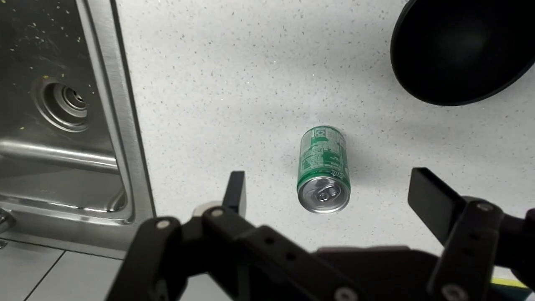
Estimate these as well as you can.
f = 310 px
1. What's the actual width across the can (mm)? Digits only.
54
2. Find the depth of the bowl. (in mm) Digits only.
305
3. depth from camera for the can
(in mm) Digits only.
318
